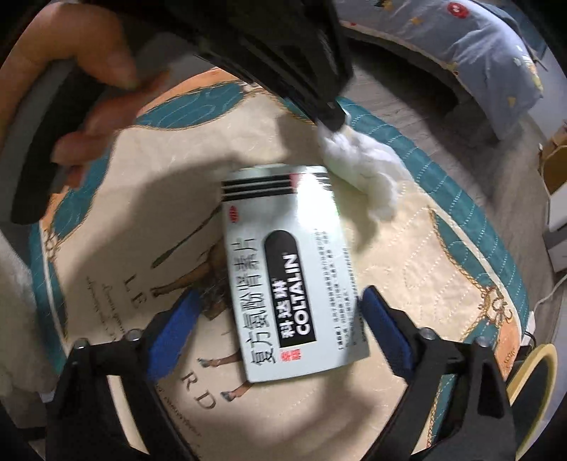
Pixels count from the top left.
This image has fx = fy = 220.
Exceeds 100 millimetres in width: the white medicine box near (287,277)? No.
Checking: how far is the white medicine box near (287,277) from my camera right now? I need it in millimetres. 114 millimetres.
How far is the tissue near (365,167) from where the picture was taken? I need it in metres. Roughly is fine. 0.13 metres.
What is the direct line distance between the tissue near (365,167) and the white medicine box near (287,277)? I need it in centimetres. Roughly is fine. 8 centimetres.
